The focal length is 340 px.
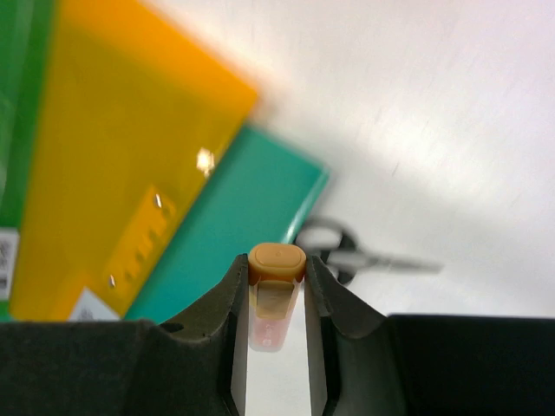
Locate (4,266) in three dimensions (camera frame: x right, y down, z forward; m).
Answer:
(-0.262, 0.053, 0.319)

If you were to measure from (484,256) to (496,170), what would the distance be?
6.9cm

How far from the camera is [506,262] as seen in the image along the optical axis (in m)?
0.270

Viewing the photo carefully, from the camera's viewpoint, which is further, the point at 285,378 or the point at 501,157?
the point at 285,378

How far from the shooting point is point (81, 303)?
1.035 feet

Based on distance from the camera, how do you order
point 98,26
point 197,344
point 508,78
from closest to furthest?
point 197,344 → point 508,78 → point 98,26

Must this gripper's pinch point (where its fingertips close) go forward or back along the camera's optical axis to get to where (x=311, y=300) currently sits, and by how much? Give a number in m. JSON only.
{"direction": "back", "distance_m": 0.047}

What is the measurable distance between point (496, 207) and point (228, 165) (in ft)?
0.717

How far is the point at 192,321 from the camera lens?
0.255 feet

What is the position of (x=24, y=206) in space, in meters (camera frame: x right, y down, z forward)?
(-0.243, -0.003, 0.318)

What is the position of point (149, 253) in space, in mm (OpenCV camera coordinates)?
(-115, 37, 295)

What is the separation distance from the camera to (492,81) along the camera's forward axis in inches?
10.30

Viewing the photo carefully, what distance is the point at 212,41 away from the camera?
29.0 cm

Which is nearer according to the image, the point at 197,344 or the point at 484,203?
the point at 197,344

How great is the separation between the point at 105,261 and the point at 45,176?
0.325 feet

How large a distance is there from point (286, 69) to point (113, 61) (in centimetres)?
15.4

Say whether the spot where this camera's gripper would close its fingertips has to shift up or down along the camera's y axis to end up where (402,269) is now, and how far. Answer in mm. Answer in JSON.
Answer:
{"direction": "down", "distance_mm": 26}

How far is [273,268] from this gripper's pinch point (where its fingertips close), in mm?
23

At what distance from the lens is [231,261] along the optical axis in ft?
0.957

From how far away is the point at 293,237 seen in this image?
0.939 ft

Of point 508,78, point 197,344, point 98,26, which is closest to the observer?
point 197,344

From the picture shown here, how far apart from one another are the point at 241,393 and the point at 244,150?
212mm

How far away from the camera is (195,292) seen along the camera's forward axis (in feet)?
0.984

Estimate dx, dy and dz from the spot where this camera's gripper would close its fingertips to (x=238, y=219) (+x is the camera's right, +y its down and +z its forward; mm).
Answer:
(-34, -15, 139)

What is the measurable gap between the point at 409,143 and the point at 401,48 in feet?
0.246

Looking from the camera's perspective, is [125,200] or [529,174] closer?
[529,174]

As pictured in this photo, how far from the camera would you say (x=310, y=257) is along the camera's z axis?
0.451ft
